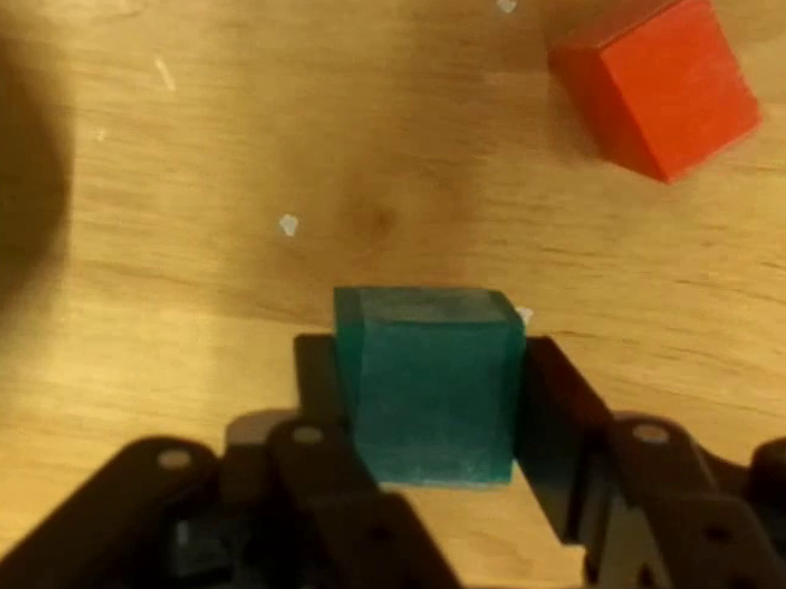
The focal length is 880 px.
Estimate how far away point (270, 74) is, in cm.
23.6
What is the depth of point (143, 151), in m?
0.242
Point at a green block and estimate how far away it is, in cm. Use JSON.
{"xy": [431, 402], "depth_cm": 15.9}
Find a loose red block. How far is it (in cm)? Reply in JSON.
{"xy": [663, 93], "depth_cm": 20.0}
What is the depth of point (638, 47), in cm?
19.7
